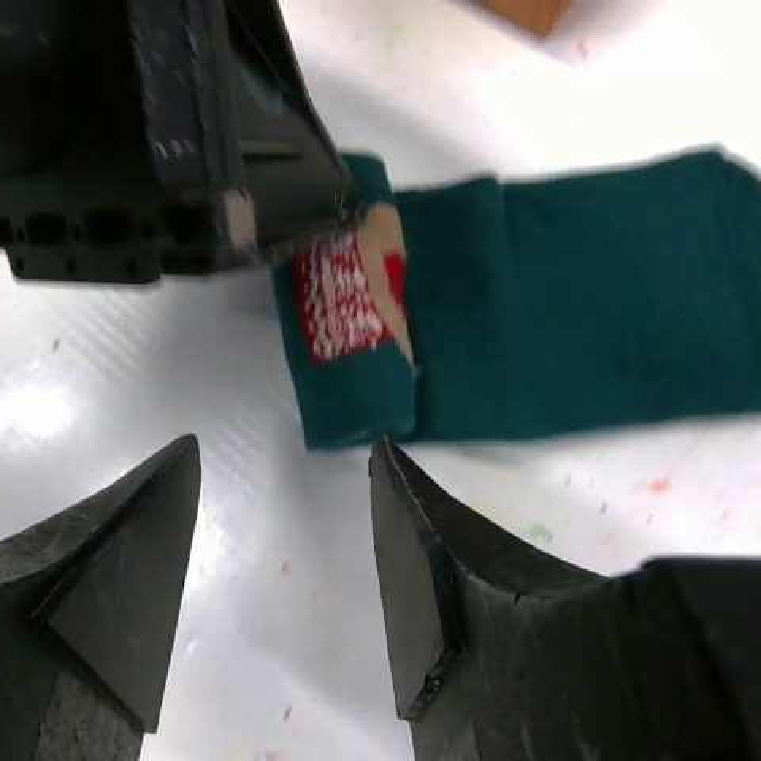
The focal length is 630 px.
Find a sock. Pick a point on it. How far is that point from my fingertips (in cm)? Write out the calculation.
Where the fingertips would meet: pixel (282, 454), depth: about 14.9 cm
Sock: pixel (603, 300), depth: about 19.6 cm
Forward = object depth - fingertip depth = 19.6 - 14.9 = 4.7 cm
Right of the fingertips: about 10.0 cm
Down from the fingertips: about -4.3 cm
Straight-line distance = sqrt(forward^2 + right^2 + down^2) = sqrt(4.7^2 + 10.0^2 + (-4.3)^2) = 11.9 cm
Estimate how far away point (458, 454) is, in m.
0.20
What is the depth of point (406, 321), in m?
0.20
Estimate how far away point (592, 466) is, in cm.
19.1
